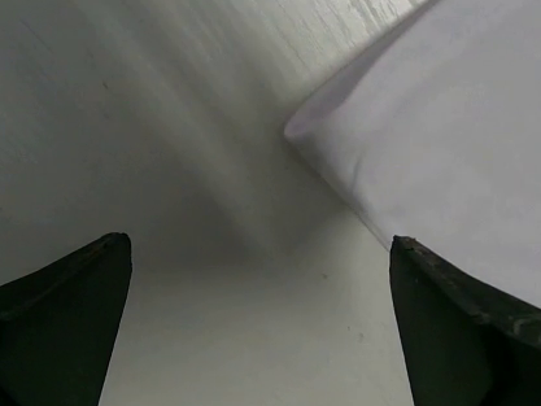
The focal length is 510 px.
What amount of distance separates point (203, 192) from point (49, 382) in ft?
0.256

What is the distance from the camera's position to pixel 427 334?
109 millimetres

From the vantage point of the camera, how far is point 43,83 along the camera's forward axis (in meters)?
0.142

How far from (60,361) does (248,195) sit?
8.0 cm

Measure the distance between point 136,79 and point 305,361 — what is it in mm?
127

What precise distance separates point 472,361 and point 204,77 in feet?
0.338

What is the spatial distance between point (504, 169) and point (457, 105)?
31mm

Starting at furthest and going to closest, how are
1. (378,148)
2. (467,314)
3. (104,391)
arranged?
(104,391) → (378,148) → (467,314)

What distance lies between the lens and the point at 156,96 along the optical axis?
0.485 ft

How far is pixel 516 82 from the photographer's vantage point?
0.159m

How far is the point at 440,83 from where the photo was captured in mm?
156

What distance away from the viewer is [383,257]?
0.609 feet

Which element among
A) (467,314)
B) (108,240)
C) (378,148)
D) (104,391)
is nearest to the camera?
(467,314)

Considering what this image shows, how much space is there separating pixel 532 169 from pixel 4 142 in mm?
171

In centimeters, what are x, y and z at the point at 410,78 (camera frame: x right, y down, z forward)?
(4.3, -3.8, 15.4)

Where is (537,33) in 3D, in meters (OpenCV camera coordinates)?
(0.081, -0.052, 0.152)

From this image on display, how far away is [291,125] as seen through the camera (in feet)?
0.515

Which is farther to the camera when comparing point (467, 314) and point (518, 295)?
point (518, 295)

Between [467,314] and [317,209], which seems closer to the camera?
[467,314]

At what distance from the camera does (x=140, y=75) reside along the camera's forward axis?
14.5 centimetres

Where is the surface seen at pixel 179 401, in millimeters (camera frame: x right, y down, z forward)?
(-37, 80, 208)

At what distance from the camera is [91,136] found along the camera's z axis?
0.496ft

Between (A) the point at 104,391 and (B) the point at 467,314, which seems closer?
(B) the point at 467,314
